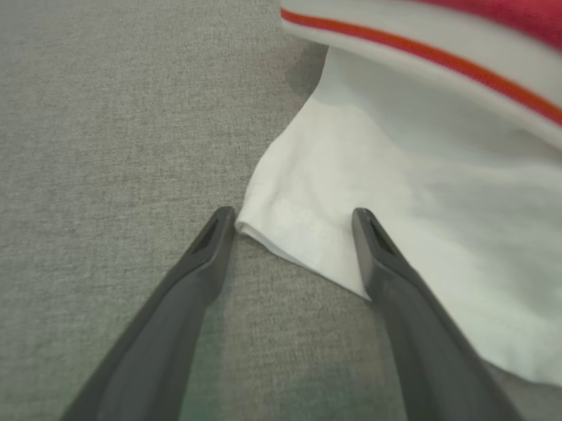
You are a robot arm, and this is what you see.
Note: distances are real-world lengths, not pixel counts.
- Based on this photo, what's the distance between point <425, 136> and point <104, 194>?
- 12.0 cm
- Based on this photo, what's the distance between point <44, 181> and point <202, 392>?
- 9.9 cm
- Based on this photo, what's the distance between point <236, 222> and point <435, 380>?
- 6.6 cm
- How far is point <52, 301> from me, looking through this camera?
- 9.0 cm
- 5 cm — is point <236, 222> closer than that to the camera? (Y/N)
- N
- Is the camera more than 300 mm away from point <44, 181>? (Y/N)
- N
